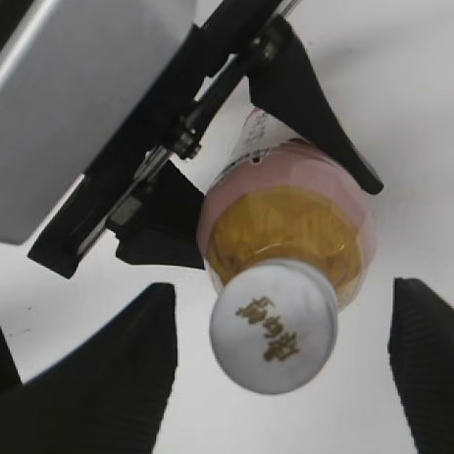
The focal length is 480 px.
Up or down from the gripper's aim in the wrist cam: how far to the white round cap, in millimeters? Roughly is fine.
4mm up

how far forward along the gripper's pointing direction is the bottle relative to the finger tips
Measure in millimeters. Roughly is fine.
36mm

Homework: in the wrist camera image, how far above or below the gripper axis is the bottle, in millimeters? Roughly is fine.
7mm up

